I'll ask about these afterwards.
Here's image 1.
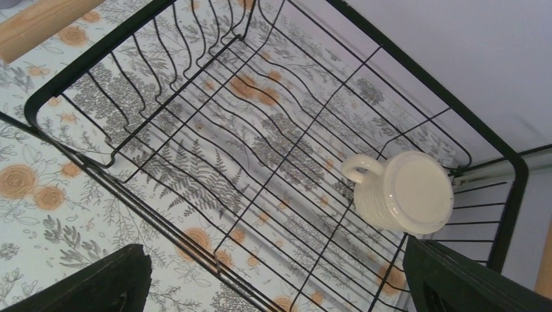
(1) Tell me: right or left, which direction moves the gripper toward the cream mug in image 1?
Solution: right
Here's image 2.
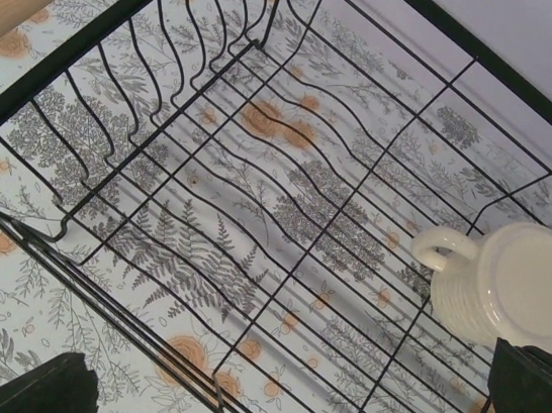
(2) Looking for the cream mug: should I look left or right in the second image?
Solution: right
